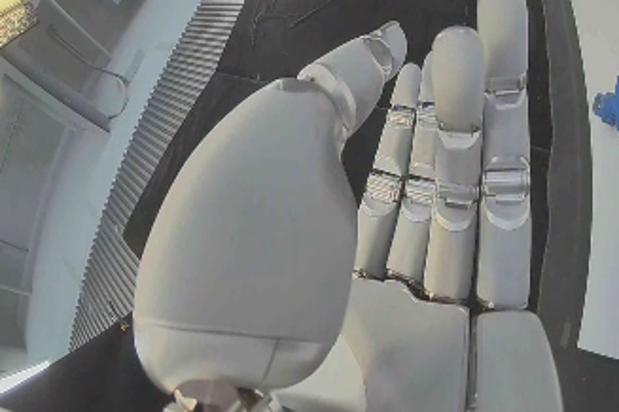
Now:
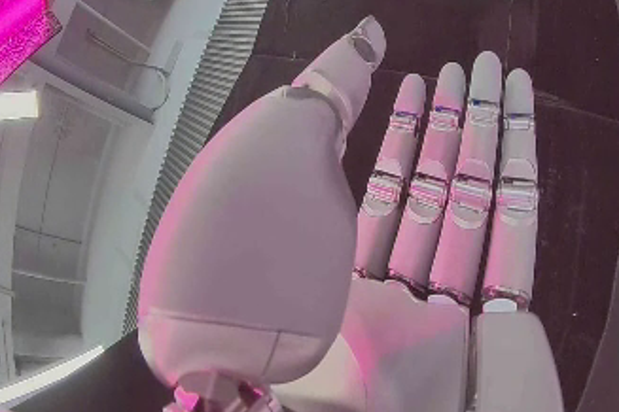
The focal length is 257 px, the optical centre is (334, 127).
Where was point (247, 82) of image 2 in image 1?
[209, 99]
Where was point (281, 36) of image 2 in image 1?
[245, 58]
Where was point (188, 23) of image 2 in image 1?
[152, 34]
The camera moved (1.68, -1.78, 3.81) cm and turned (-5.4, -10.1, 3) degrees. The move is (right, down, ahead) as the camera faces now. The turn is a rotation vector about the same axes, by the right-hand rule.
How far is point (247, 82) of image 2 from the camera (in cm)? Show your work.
In image 1: (209, 99)
Lens distortion: too large to triangulate
Depth ≈ 112.7 cm
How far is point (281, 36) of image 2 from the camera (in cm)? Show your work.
In image 1: (245, 58)
Lens distortion: too large to triangulate
Depth ≈ 110.7 cm
